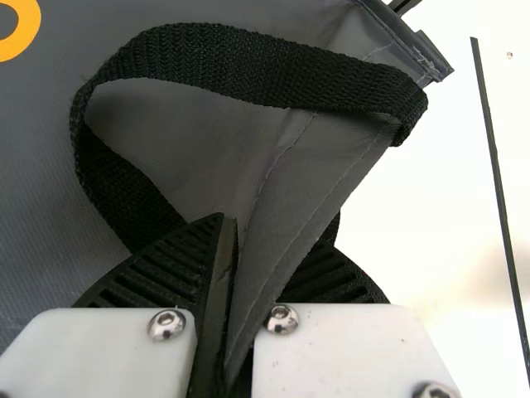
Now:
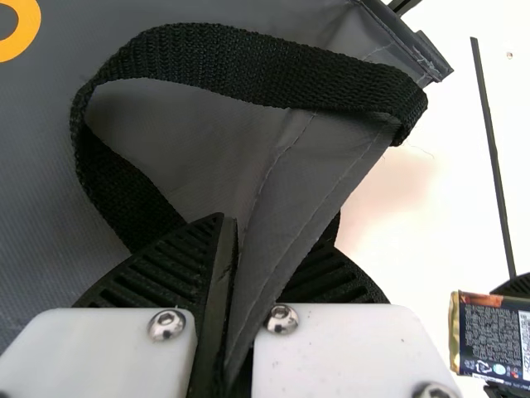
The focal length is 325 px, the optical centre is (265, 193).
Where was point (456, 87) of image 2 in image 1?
[456, 87]
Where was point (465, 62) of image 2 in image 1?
[465, 62]
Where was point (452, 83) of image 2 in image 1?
[452, 83]
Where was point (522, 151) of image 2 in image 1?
[522, 151]
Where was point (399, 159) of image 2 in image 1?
[399, 160]
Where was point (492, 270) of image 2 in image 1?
[491, 270]
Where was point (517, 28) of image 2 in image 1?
[517, 28]
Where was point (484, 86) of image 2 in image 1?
[484, 86]
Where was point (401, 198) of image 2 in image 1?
[400, 198]
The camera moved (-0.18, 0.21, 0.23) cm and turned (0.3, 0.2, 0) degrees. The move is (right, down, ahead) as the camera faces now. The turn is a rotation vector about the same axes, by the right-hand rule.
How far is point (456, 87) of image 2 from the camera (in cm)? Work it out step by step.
Match in image 1: (456, 87)
Lens distortion: small
With the camera's turn undone = (456, 87) rotated by (-0.3, -0.2, 0) degrees = (454, 89)
Shift in x = 454 - 456 = -2 px, too small to triangulate
Depth ~ 48.3 cm
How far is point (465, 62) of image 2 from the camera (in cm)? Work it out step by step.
Match in image 1: (465, 62)
Lens distortion: small
With the camera's turn undone = (465, 62) rotated by (-0.3, -0.2, 0) degrees = (463, 64)
Shift in x = 463 - 465 = -2 px, too small to triangulate
Depth ~ 49.8 cm
